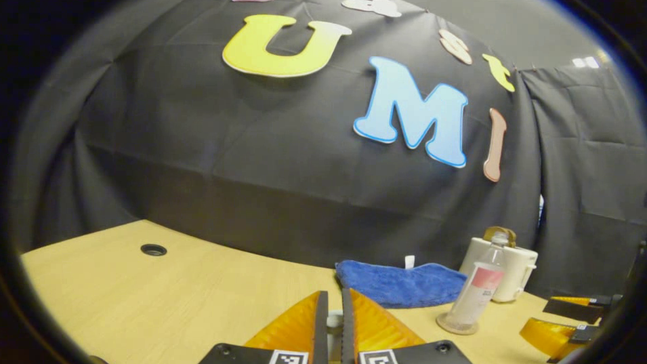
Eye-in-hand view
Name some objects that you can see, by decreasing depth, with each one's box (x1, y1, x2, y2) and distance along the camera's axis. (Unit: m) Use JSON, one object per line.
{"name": "blue letter M", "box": [354, 57, 467, 167], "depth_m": 0.557}
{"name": "blue towel", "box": [335, 260, 466, 308], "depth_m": 0.452}
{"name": "yellow letter U", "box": [222, 14, 352, 77], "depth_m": 0.439}
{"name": "clear plastic bottle", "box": [436, 231, 508, 334], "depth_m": 0.261}

